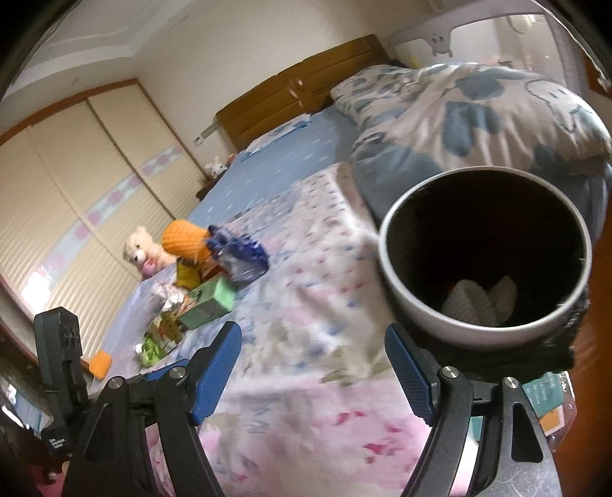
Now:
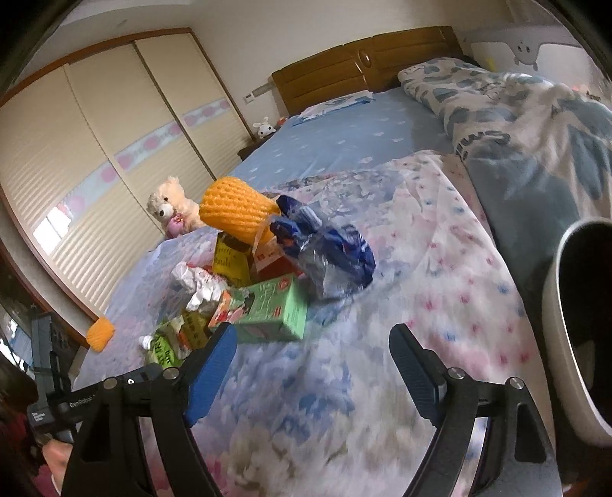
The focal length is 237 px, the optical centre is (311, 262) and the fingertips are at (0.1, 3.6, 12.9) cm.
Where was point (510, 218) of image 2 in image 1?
[382, 198]
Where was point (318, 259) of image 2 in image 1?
[228, 258]
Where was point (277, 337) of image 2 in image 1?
[218, 314]
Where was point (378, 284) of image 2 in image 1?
[273, 267]
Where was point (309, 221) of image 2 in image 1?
[224, 237]
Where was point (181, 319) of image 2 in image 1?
[159, 317]
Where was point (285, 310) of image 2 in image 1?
[215, 291]
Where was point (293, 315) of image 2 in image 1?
[222, 295]
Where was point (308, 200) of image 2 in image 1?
[241, 226]
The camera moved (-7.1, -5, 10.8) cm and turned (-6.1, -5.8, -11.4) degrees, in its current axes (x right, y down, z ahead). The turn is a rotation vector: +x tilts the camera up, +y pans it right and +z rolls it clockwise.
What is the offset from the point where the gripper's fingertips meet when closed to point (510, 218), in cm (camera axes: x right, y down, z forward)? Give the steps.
In image 1: (382, 198)
Lens distortion: too large to triangulate
Depth by eye ≈ 19.2 cm
Right of the camera ≈ 22.5 cm
Down from the camera ≈ -5.0 cm
Offset = (right, down, depth) - fingertips = (22.5, -5.0, 19.2) - (0.1, 3.6, 12.9) = (22.4, -8.6, 6.3) cm
If I closed now, would that point be between the fingertips? no
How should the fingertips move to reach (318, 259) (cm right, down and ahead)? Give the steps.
In image 1: (228, 258)
Lens distortion: too large to triangulate
Depth by eye ≈ 16.8 cm
Right of the camera = (x - centre x) * depth / focal length = (318 - 311) * 16.8 / 237 = 0.5 cm
Down from the camera = (y - centre y) * depth / focal length = (259 - 262) * 16.8 / 237 = -0.2 cm
Offset = (right, down, depth) - fingertips = (0.5, -0.2, 16.8) - (0.1, 3.6, 12.9) = (0.4, -3.8, 3.9) cm
If I closed now, would that point be between the fingertips? no
